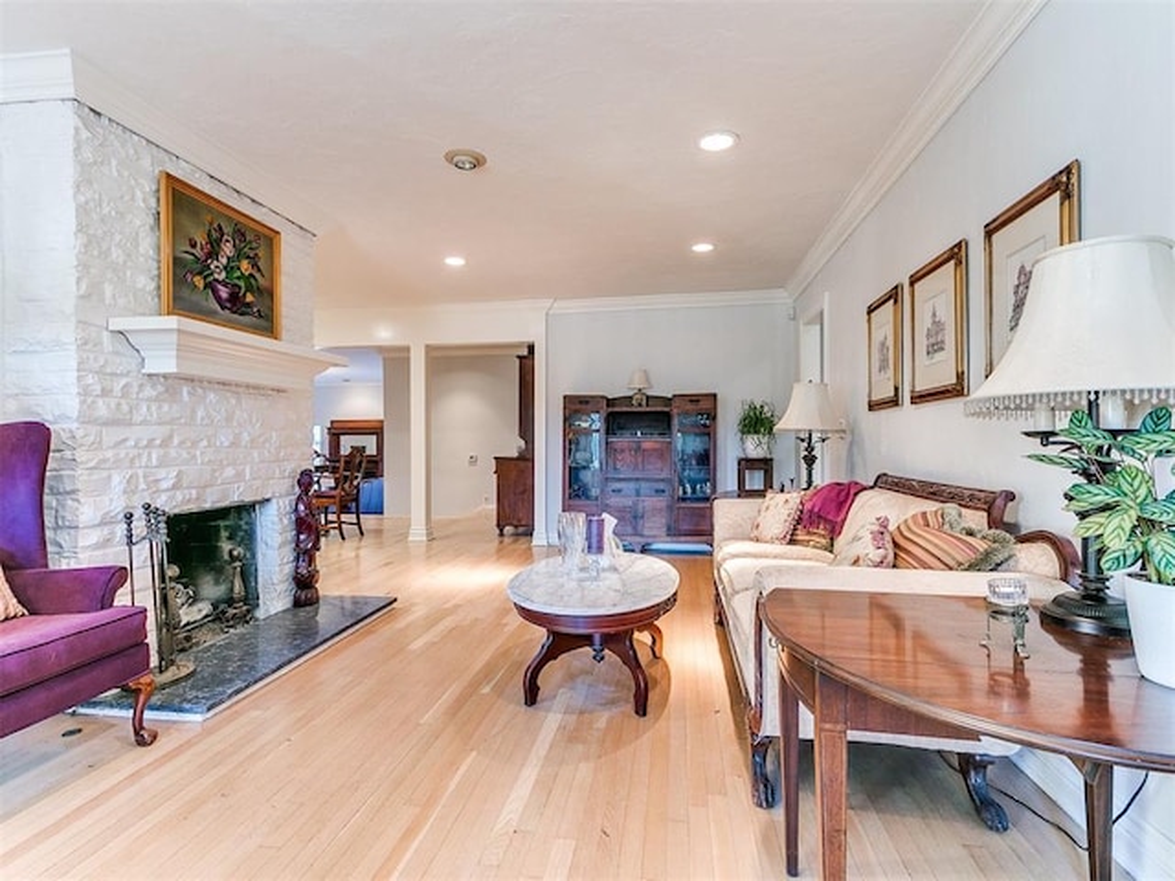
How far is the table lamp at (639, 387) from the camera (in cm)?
588.7
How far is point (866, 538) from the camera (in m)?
2.17
